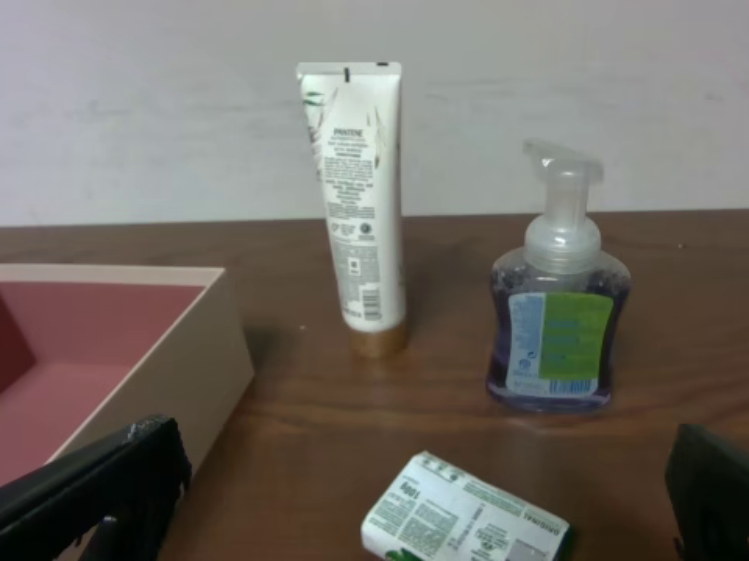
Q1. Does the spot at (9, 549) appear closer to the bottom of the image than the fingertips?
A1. Yep.

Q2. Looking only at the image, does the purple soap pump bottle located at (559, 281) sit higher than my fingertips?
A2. Yep.

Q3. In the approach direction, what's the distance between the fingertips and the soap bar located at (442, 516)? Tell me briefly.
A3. The soap bar located at (442, 516): 9.9 centimeters.

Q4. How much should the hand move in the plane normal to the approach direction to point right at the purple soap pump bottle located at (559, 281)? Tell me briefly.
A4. Go 7.7 centimeters to the right and 4.7 centimeters down.

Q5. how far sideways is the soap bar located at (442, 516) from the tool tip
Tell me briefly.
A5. Probably 1.1 centimeters to the right.

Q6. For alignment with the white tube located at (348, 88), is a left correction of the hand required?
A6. Yep

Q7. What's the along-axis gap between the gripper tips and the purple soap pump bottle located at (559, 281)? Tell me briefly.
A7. Estimated 18.4 centimeters.

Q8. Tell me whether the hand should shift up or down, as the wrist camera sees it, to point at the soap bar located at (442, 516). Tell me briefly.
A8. In the picture, down.

